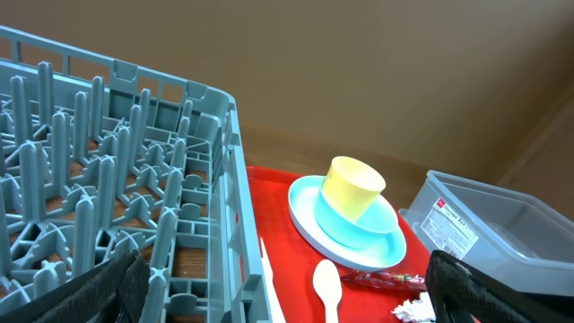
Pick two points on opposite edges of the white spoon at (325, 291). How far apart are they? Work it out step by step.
Physical span: about 2.7 cm
Opposite edges: (317, 294), (341, 288)
Apparent span = sqrt((341 - 317)^2 + (294 - 288)^2) = 25 px
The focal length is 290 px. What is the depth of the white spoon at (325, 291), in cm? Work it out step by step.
Distance = focal length * physical span / apparent span = 290 * 2.7 / 25 = 31.3 cm
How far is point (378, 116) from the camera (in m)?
0.70
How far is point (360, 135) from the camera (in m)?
0.72
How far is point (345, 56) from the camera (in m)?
0.60
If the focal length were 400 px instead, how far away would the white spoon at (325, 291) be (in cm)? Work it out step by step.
Distance = focal length * physical span / apparent span = 400 * 2.7 / 25 = 43.2 cm
